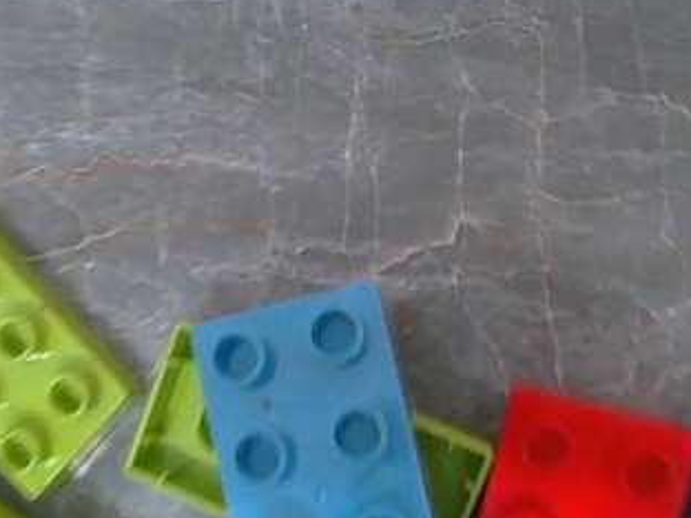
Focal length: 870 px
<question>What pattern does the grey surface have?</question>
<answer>It has a marble-like pattern of thin, pale, branching veins.</answer>
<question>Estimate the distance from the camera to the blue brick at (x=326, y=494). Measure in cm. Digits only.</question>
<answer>13.3</answer>
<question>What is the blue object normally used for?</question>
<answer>Building things in play</answer>
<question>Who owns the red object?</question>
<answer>Can't tell from the photo</answer>
